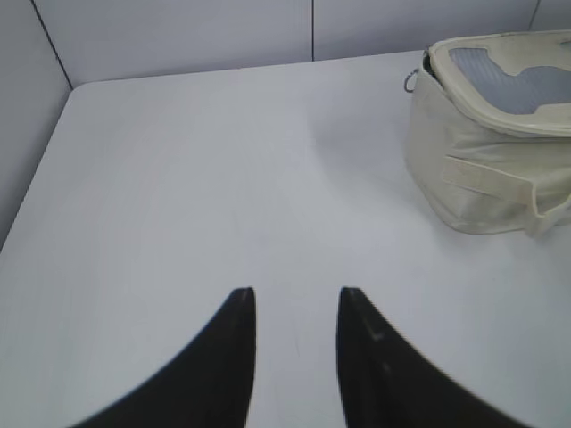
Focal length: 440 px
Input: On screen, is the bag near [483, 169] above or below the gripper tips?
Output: above
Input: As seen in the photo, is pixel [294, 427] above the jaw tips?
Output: no
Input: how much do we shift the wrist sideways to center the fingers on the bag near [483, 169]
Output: right 172 mm
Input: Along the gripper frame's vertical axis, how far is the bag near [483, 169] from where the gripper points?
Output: down 41 mm
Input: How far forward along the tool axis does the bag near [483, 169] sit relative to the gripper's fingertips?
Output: 280 mm
